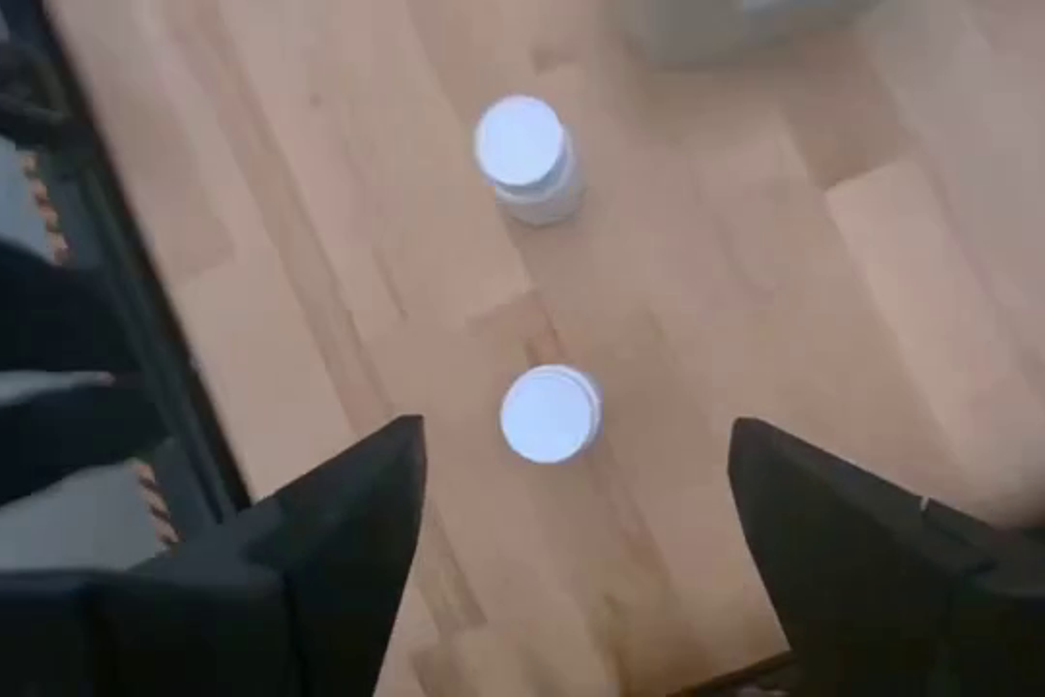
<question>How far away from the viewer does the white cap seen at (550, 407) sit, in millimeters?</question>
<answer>The camera is 232mm from the white cap seen at (550, 407).</answer>
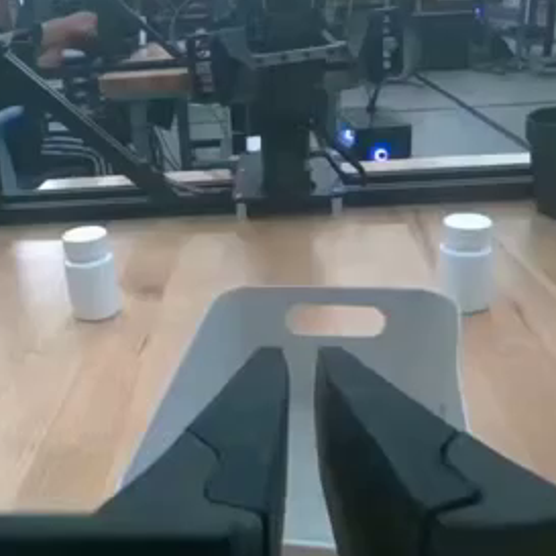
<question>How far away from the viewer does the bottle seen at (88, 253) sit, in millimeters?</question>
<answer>The camera is 526mm from the bottle seen at (88, 253).</answer>
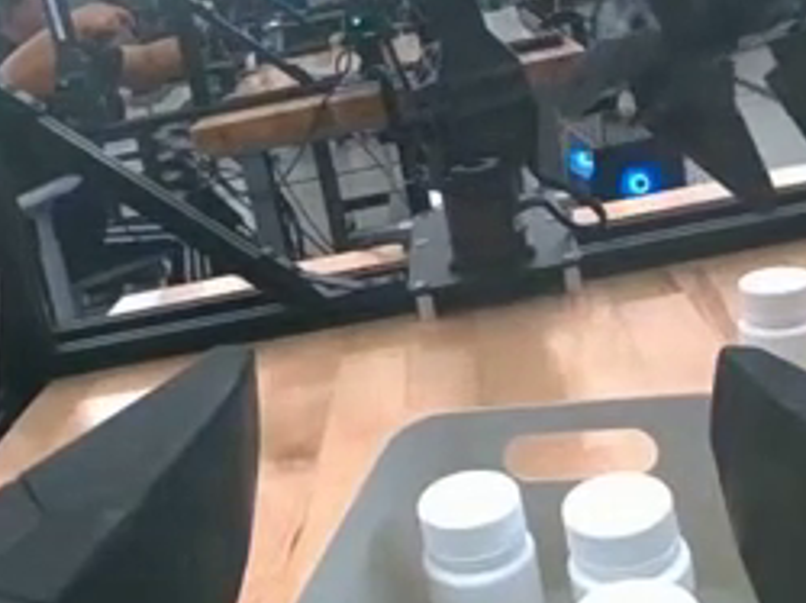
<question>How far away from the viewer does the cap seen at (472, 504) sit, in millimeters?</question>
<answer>The camera is 366mm from the cap seen at (472, 504).</answer>
